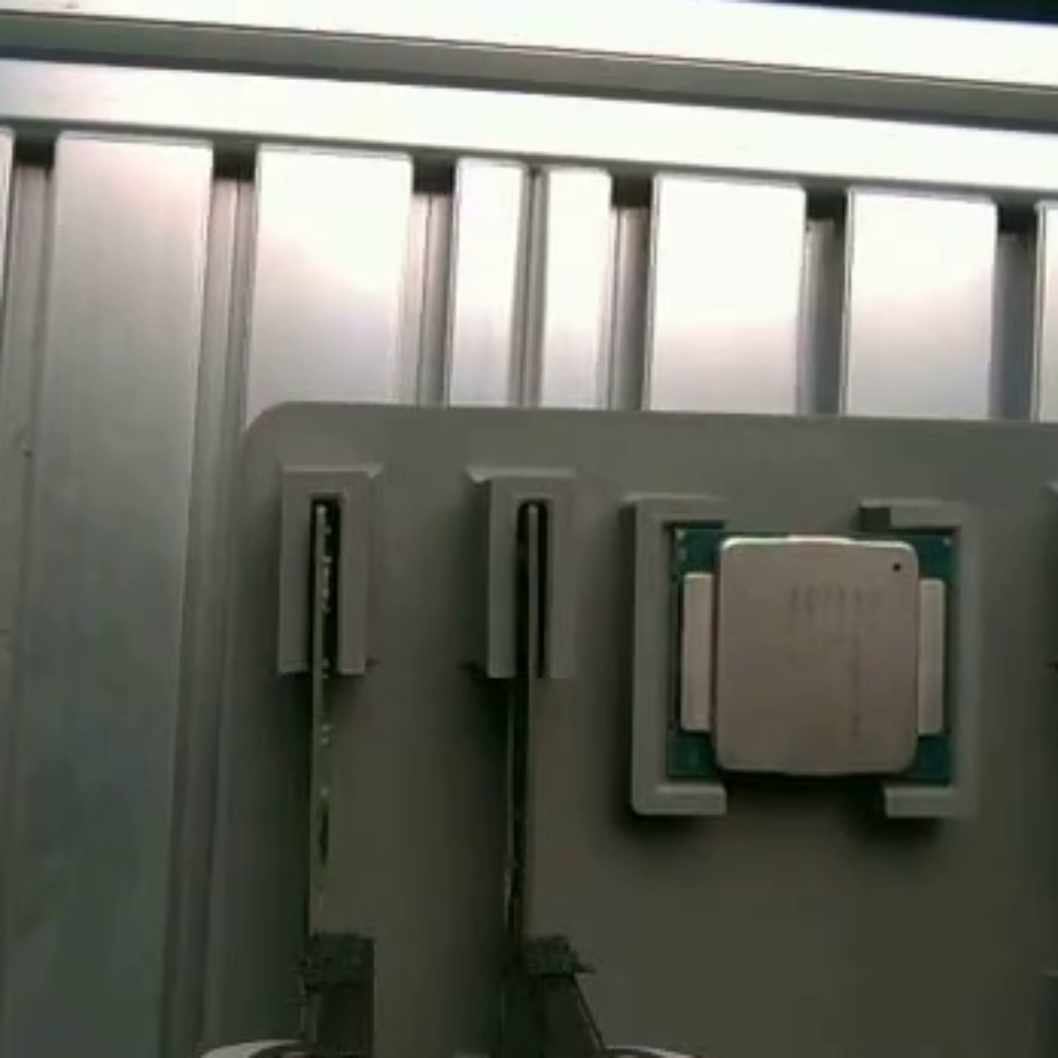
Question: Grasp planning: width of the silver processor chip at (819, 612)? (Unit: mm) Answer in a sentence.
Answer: For the silver processor chip at (819, 612), the width is 37 millimetres.

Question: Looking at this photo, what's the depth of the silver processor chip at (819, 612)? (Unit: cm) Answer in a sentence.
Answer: The silver processor chip at (819, 612) appears at a camera distance of 21.7 centimetres.

